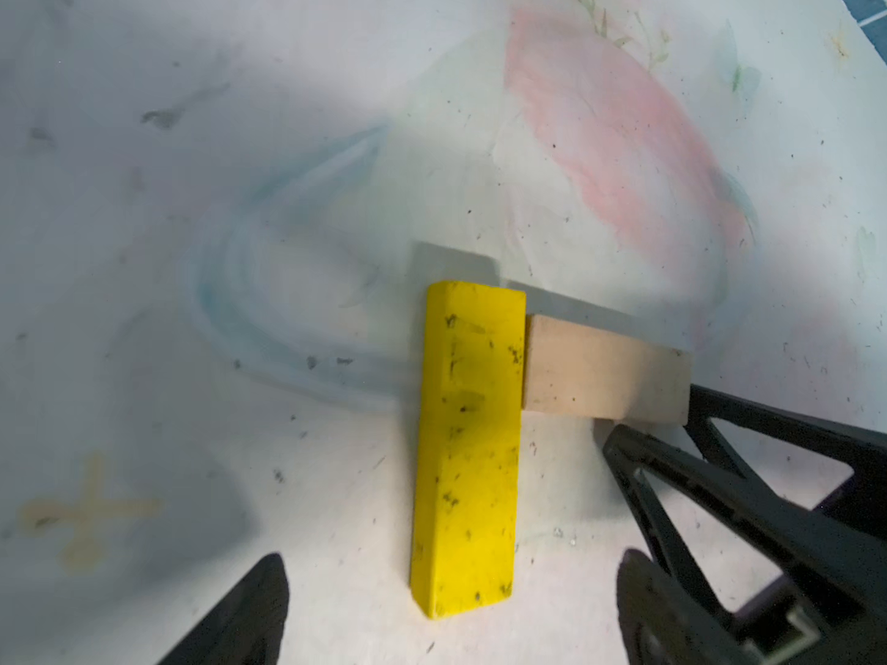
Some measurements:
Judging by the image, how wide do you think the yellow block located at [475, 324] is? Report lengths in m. 0.031 metres
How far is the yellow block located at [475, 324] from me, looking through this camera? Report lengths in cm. 12.5 centimetres
